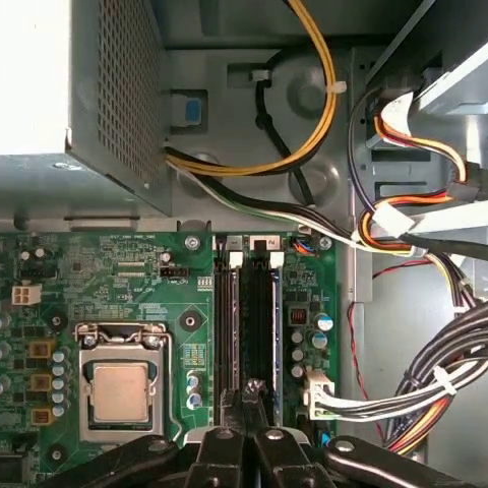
Should the camera pan right to bring the green motherboard at (67, 345) to the centre of the shot?
A) no B) yes
A
If a grasp were aimed at the exact centre of this view, on which side of the gripper would the silver square processor be, right or left?
A) right B) left
B
